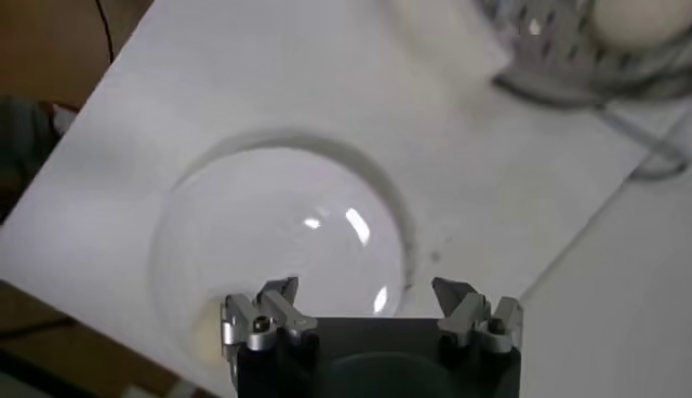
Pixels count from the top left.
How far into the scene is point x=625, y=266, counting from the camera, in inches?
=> 20.3
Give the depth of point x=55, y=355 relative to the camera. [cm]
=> 144.0
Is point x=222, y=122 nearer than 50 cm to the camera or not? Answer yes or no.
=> Yes
